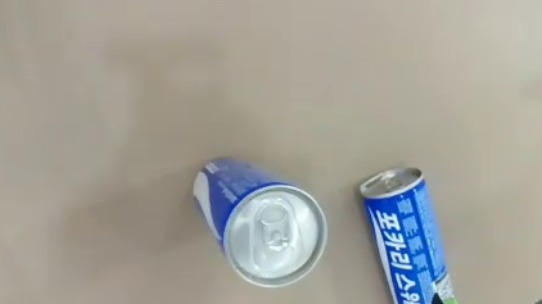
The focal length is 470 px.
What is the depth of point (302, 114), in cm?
35.2
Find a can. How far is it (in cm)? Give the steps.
Location: (266, 223)
Edge pixels: (233, 265), (278, 179)
Size in pixels = √((278 − 233)² + (265 − 179)²) = 97 px
True size ≈ 4.6 cm
Depth = focal length × true size / size in pixels = 470 × 4.6 / 97 = 22.3 cm
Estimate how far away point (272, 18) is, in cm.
32.8
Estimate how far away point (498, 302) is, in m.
0.457
